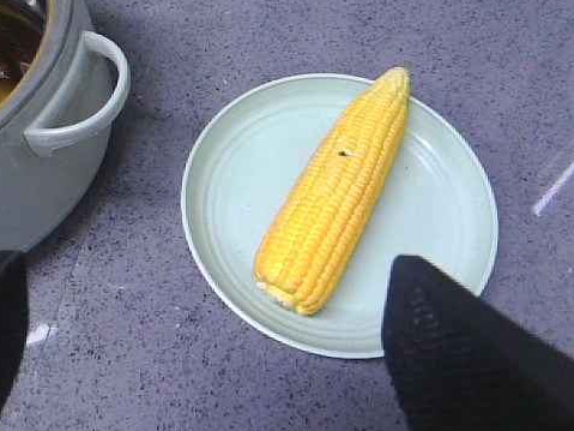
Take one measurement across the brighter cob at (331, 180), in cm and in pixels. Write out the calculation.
Physical size ~ 4.5 cm
Opposite edges: (306, 168), (374, 202)
Size in the image = sqrt((374 - 306)**2 + (202 - 168)**2) = 76 px
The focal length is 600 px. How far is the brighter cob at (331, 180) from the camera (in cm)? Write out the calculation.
Distance = focal length * physical size / size in the image = 600 * 4.5 / 76 = 35.5 cm
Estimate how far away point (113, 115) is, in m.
0.30
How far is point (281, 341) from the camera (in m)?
0.33
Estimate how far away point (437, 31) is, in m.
0.49
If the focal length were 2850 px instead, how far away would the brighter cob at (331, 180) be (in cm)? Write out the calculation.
Distance = focal length * physical size / size in the image = 2850 * 4.5 / 76 = 168.8 cm
